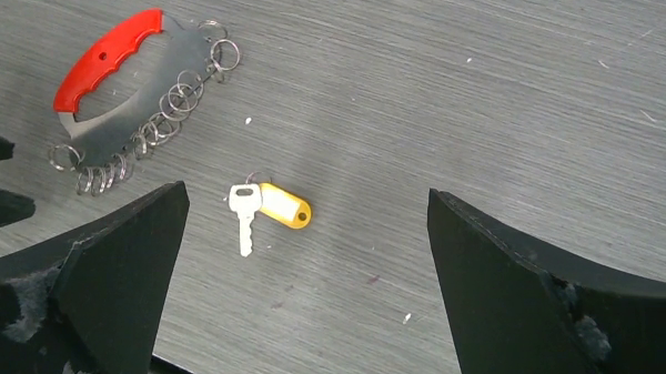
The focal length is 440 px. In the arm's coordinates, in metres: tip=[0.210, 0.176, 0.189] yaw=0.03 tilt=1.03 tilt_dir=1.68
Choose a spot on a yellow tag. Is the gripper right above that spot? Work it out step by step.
Yellow tag: pixel (282, 205)
Spot straight below the gripper: (341, 208)
Error right in the picture ≈ -0.042 m
Error up in the picture ≈ 0.001 m
Picture right, in the arm's axes = (cos(yaw), sin(yaw)) = (cos(0.03), sin(0.03)) = (1.000, 0.030)
Picture up, in the arm's axes = (-sin(yaw), cos(yaw)) = (-0.030, 1.000)
Move = error right × picture right + error up × picture up = -0.042 × (1.000, 0.030) + 0.001 × (-0.030, 1.000) = (-0.042, 0.000) m
Goal = tip + move = (0.210, 0.176) + (-0.042, 0.000) = (0.168, 0.176) m
Distance to move = √((-0.042)² + 0.000²) = 0.042 m
Lined up (within 0.02 m)? 0.042 ≥ 0.02, so no
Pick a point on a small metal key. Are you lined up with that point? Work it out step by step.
Small metal key: pixel (245, 196)
Spot straight below the gripper: (341, 208)
Error right in the picture ≈ -0.071 m
Error up in the picture ≈ 0.008 m
Picture right, in the arm's axes = (cos(yaw), sin(yaw)) = (cos(0.03), sin(0.03)) = (1.000, 0.030)
Picture up, in the arm's axes = (-sin(yaw), cos(yaw)) = (-0.030, 1.000)
Move = error right × picture right + error up × picture up = -0.071 × (1.000, 0.030) + 0.008 × (-0.030, 1.000) = (-0.071, 0.006) m
Goal = tip + move = (0.210, 0.176) + (-0.071, 0.006) = (0.139, 0.182) m
Distance to move = √((-0.071)² + 0.006²) = 0.071 m
Lined up (within 0.02 m)? 0.071 ≥ 0.02, so no
